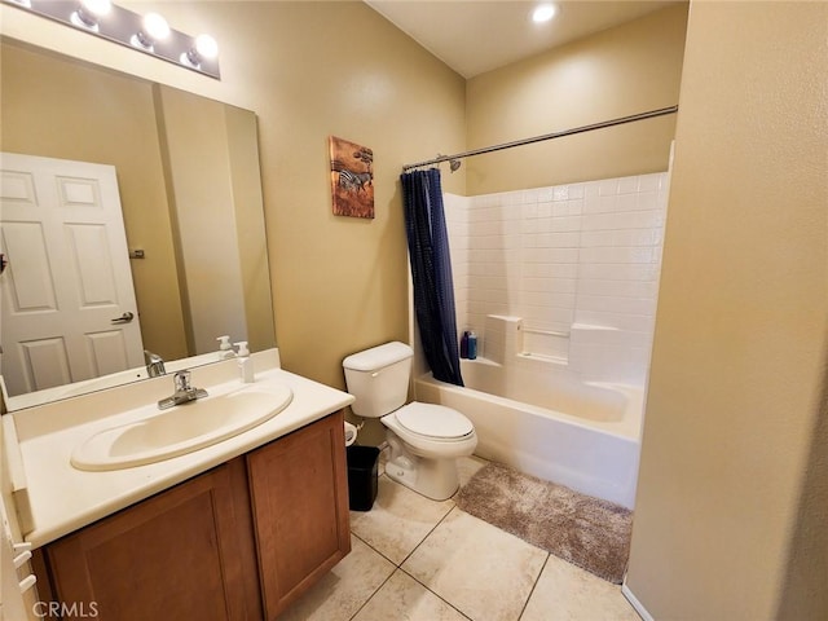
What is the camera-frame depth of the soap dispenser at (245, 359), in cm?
137.1
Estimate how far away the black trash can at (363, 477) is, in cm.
169.3
